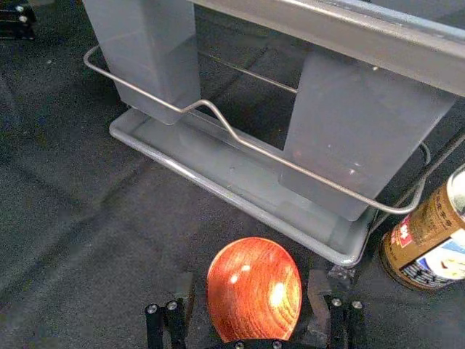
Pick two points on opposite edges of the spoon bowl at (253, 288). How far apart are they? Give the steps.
Physical span: about 6.0 cm
Edges: (206, 291), (301, 287)
Span in pixels = sqrt((301 - 206)^2 + (291 - 287)^2) = 95 px
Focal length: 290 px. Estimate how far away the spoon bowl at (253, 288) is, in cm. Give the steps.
Depth = focal length * physical span / span in pixels = 290 * 6.0 / 95 = 18.3 cm
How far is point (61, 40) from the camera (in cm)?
35.3
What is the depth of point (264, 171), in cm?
24.8
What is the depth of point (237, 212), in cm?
23.2
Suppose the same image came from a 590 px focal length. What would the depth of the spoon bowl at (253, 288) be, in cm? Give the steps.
Depth = focal length * physical span / span in pixels = 590 * 6.0 / 95 = 37.3 cm
